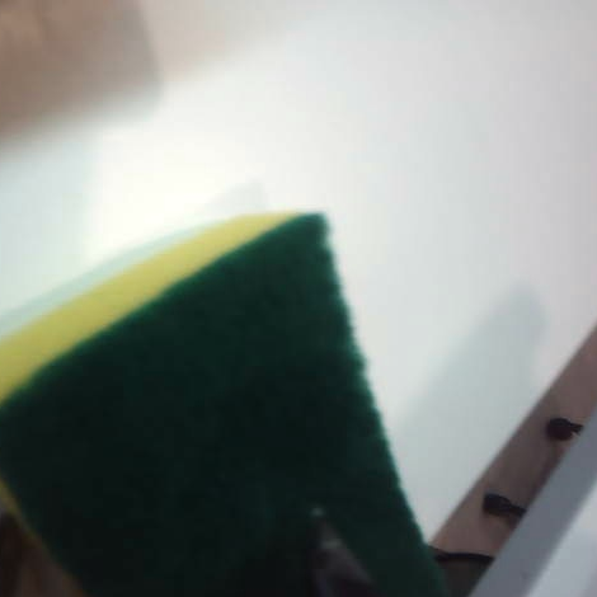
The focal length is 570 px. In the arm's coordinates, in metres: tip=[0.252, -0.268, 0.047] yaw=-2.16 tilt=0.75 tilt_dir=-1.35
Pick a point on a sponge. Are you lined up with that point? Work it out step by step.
Sponge: at (205, 421)
Where the gripper would land, going straight down: (146, 528)
Offset right in the image ≈ 0.011 m
Offset up in the image ≈ 0.017 m
Image right, in the arm's axes = (cos(yaw), sin(yaw)) = (cos(-2.16), sin(-2.16)) = (-0.556, -0.831)
Image up, in the arm's axes = (-sin(yaw), cos(yaw)) = (0.831, -0.556)
Move = offset right × image right + offset up × image up = 0.011 × (-0.556, -0.831) + 0.017 × (0.831, -0.556) = (0.008, -0.019) m
Target = tip + move = (0.252, -0.268) + (0.008, -0.019) = (0.260, -0.287) m
Length of the move = √(0.008² + (-0.019)²) = 0.021 m
Lined up (within 0.02 m)? 0.021 ≥ 0.02, so no
